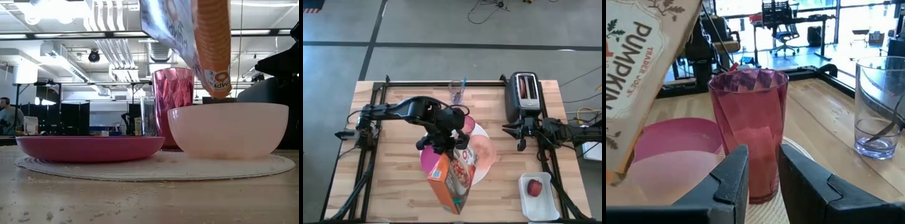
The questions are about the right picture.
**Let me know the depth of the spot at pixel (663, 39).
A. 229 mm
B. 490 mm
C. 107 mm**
A

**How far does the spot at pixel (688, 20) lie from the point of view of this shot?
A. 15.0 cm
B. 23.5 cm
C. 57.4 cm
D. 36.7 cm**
B

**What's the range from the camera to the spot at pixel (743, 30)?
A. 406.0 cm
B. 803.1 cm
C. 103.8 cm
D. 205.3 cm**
A

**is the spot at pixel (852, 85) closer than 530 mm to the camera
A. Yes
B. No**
B

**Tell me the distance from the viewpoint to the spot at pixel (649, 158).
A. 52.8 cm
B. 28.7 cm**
B

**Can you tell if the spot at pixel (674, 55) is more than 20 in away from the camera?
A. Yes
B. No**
B

